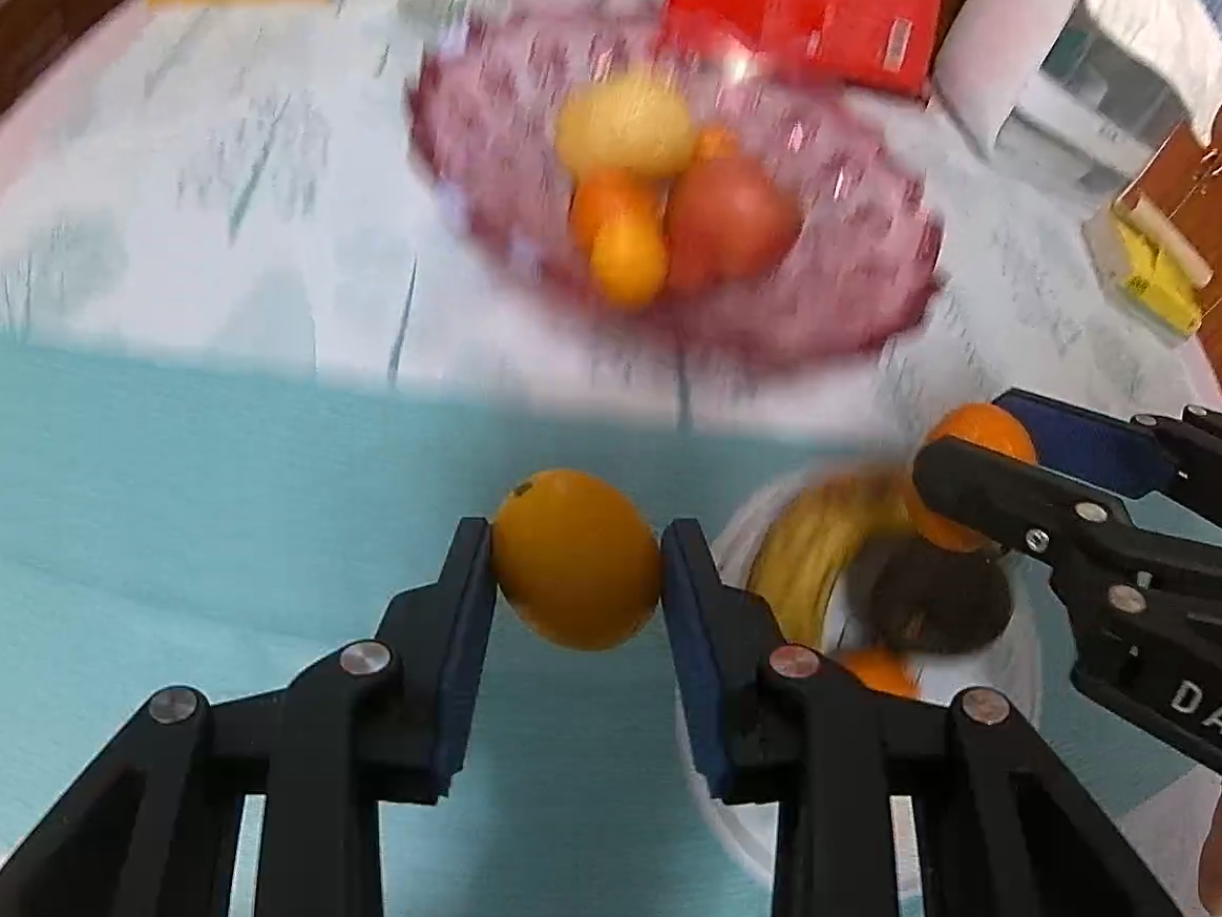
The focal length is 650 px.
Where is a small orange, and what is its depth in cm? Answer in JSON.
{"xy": [627, 253], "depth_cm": 26.5}
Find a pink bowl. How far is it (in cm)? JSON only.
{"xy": [855, 283], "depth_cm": 29.7}
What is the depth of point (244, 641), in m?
0.193
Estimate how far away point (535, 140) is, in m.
0.337
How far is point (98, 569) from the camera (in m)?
0.190
